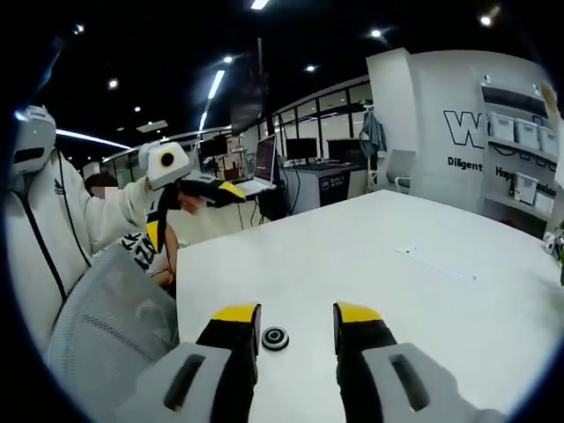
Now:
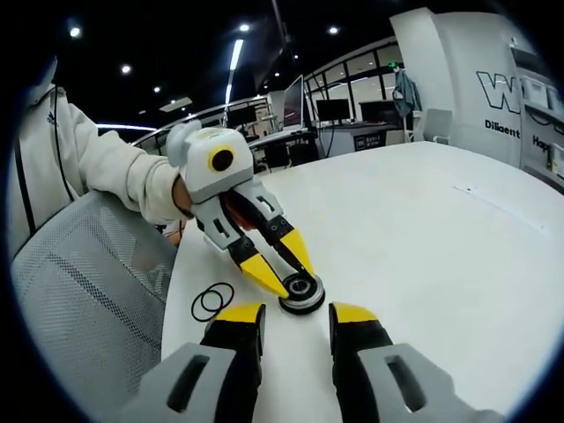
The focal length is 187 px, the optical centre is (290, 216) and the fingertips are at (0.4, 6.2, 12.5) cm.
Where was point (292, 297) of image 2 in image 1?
[270, 342]
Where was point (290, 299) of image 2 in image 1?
[269, 343]
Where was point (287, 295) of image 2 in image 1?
[268, 341]
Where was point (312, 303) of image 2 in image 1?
[281, 345]
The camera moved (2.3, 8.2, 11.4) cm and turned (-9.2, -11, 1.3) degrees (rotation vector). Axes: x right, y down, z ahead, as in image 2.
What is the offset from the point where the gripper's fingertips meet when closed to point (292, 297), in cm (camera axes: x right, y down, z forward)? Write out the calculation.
In image 1: (270, 342)
Lens distortion: too large to triangulate
Depth ≈ 15.4 cm
Right of the camera ≈ 0.1 cm
Down from the camera ≈ 7.1 cm
From the fingertips = (right, down, depth) - fingertips = (0.1, 7.1, 15.4) - (0.4, 6.2, 12.5) = (-0.3, 0.9, 2.9) cm
Between the fingers? no
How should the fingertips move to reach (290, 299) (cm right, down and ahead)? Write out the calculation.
In image 1: (269, 343)
Lens distortion: too large to triangulate
Depth ≈ 15.3 cm
Right of the camera ≈ 0.0 cm
Down from the camera ≈ 7.3 cm
From the fingertips = (right, down, depth) - fingertips = (0.0, 7.3, 15.3) - (0.4, 6.2, 12.5) = (-0.4, 1.1, 2.8) cm
Between the fingers? no
